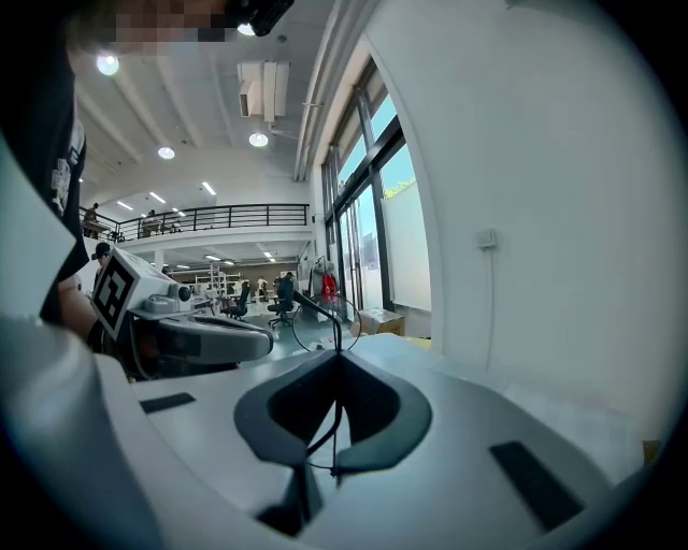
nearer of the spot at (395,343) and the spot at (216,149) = spot at (395,343)
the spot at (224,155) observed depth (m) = 4.07
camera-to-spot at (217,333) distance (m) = 0.11
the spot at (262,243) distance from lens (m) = 4.94
